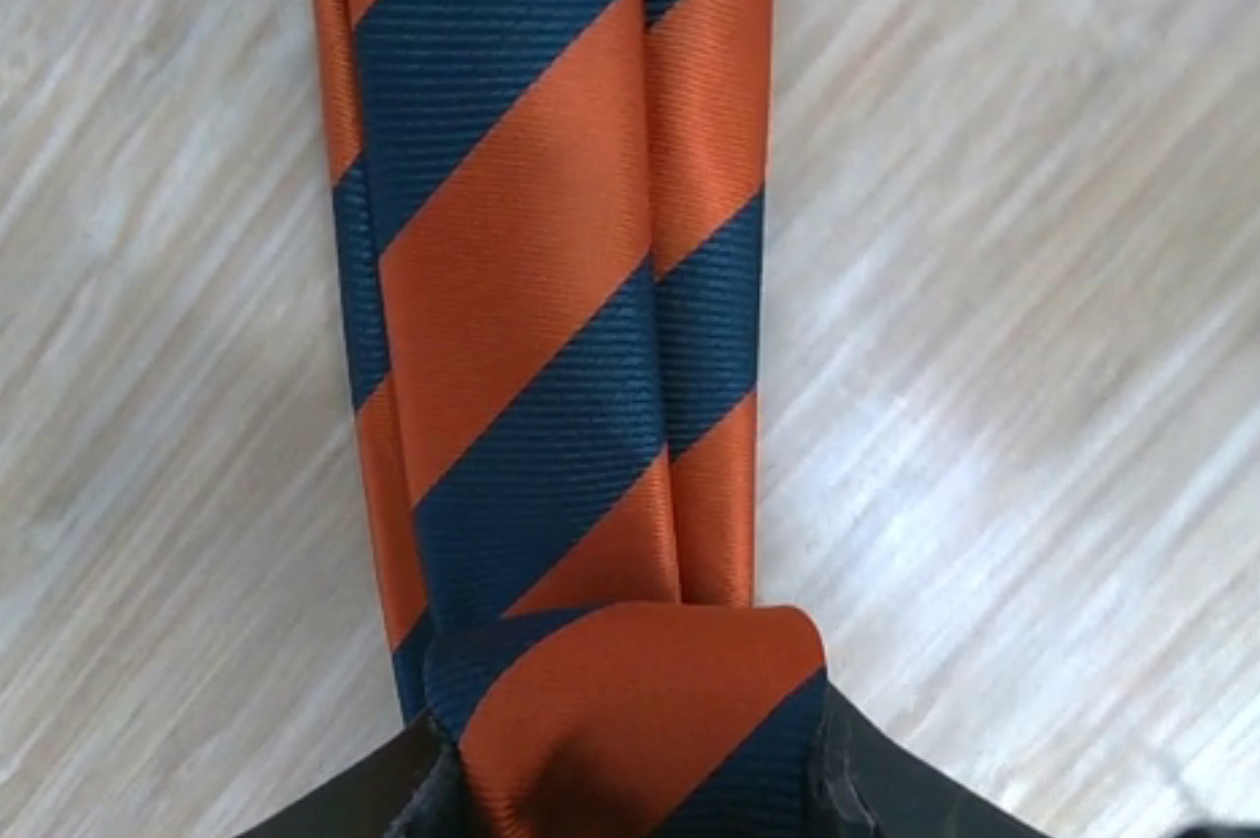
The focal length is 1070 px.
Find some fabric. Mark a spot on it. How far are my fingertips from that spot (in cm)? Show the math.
Where the fingertips would meet: at (643, 658), depth ≈ 14.9 cm
Fabric: at (542, 41), depth ≈ 11.9 cm
Forward = object depth - fingertip depth = 11.9 - 14.9 = -3.0 cm
Right of the fingertips ≈ -1.1 cm
Down from the fingertips ≈ -7.3 cm
Total distance = √(forward² + right² + down²) = √((-3.0)² + (-1.1)² + (-7.3)²) = 8.0 cm
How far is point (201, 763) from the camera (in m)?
0.153
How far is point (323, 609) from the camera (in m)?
0.148
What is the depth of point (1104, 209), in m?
0.142
